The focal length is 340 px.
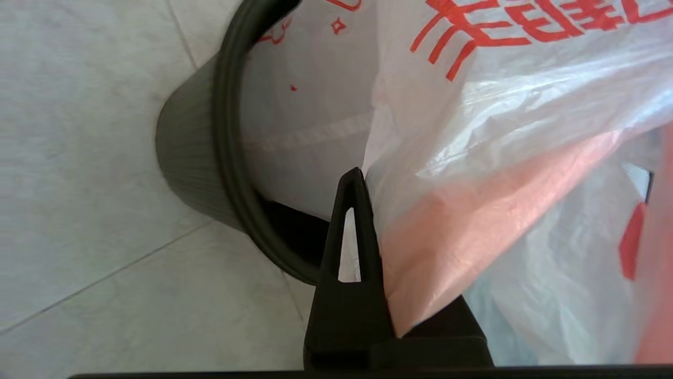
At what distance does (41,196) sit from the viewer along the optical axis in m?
0.342

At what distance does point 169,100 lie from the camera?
38.8 cm

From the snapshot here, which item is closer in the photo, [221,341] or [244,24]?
[244,24]

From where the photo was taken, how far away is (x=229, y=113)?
186 millimetres

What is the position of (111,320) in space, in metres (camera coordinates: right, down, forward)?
(-0.250, 0.142, 0.383)

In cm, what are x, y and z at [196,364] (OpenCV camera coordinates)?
(-18.1, 22.4, 44.9)

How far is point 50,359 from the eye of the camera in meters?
0.353

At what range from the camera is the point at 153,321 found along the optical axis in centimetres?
40.9

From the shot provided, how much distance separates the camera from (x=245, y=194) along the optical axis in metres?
0.196

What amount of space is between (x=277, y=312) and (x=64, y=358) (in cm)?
25.6

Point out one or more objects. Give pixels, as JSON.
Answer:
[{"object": "black bin", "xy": [192, 152]}]

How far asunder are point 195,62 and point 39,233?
253mm

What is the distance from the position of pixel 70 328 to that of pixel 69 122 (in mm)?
217

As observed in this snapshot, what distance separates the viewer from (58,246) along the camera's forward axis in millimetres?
351

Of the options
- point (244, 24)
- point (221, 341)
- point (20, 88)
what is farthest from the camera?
point (221, 341)

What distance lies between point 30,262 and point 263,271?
0.852 feet

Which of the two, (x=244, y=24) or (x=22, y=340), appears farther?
(x=22, y=340)

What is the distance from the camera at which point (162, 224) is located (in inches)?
16.14
